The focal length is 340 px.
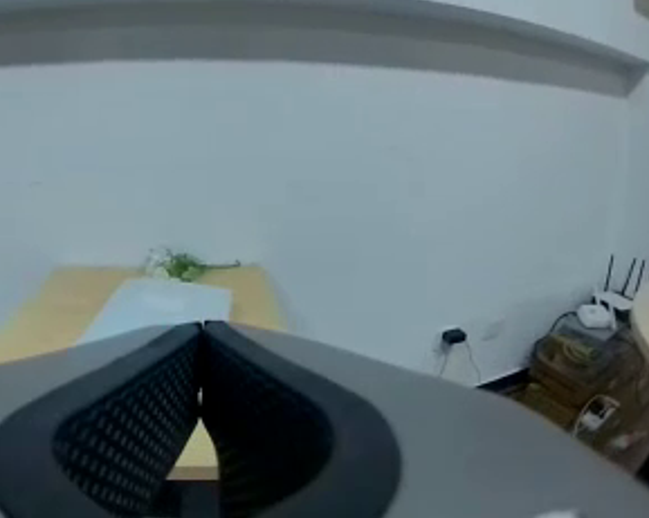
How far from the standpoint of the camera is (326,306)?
1.211 metres

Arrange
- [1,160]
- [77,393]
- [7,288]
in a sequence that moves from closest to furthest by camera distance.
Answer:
[77,393]
[1,160]
[7,288]

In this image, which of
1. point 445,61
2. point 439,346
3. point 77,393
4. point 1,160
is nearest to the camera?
point 77,393

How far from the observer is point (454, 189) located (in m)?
1.239

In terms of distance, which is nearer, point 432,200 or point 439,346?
point 432,200

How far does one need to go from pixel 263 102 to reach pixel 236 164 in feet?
0.664

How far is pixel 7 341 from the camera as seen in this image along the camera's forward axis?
1.715 ft

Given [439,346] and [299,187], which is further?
[439,346]

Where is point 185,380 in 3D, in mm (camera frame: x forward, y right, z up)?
(98, -39, -38)

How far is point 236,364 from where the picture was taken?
0.299 ft

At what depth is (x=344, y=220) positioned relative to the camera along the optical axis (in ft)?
3.675

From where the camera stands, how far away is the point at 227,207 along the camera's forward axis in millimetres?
970

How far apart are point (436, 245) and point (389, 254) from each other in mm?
195

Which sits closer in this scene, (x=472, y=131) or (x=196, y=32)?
(x=196, y=32)

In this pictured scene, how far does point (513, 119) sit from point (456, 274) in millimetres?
619

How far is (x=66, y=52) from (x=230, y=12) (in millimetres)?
505

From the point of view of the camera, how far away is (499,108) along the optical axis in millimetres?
1213

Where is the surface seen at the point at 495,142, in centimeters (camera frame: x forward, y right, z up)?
(124.7, 65.7, 39.5)

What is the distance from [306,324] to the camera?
120.9 cm

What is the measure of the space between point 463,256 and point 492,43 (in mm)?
792

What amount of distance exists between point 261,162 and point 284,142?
0.091m

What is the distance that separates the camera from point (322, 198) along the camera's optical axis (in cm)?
106.6

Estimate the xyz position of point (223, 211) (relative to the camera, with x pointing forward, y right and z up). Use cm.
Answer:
(97.0, -29.2, 13.3)
